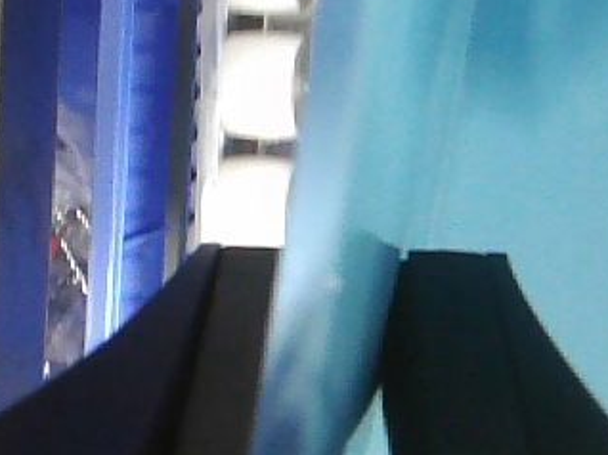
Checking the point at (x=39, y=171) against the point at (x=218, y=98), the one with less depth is the point at (x=39, y=171).
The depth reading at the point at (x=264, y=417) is 8.3 cm.
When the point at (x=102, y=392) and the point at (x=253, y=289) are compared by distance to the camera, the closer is the point at (x=102, y=392).
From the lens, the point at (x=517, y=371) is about 9.3 cm away.
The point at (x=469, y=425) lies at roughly 8.5 cm from the camera.
